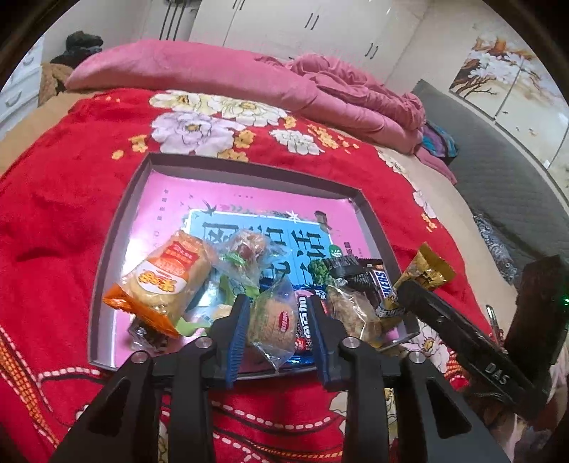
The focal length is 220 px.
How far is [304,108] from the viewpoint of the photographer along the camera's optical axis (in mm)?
544

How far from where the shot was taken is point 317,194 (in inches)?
12.04

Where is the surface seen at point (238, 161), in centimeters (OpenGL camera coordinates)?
(-5.2, 10.0, -25.2)

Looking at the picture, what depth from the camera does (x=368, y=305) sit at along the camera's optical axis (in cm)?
18.8

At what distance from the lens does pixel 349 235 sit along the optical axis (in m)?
0.28

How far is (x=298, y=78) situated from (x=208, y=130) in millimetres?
447

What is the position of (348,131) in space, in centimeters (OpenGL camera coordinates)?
(23.0, 38.1, -64.9)

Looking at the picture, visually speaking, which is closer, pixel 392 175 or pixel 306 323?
pixel 306 323

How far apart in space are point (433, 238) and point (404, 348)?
266 mm

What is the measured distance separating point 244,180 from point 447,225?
0.59 metres

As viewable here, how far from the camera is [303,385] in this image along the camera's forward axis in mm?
156

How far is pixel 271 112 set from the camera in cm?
42.7

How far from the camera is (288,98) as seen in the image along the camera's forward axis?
20.08 inches

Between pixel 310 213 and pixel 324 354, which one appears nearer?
pixel 324 354

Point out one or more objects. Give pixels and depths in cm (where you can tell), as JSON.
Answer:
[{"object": "grey-rimmed tray", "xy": [117, 221], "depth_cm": 15.5}, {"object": "orange cake packet", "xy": [164, 281], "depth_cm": 12.4}, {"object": "clear-wrapped round cake", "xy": [274, 321]}, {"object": "pink duvet", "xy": [249, 82], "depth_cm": 45.8}, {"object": "red flowered blanket", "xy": [53, 214]}]

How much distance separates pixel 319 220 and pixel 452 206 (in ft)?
2.54

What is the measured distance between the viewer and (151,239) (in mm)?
183
